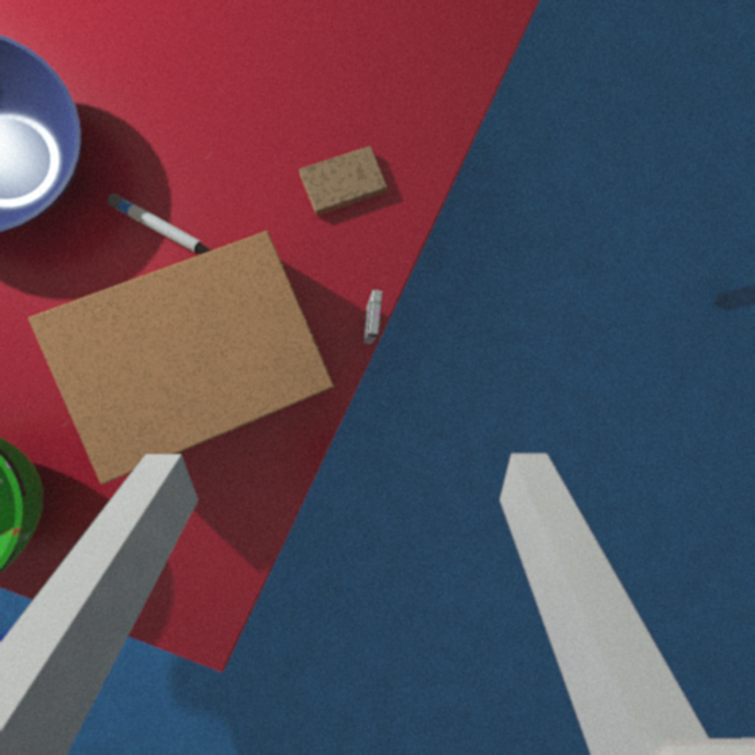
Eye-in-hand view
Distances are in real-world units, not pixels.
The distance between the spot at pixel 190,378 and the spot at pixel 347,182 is 7.8 in.
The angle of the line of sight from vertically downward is 7 deg.
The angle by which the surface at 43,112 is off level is 33 deg.
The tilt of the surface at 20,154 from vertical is 90 deg.
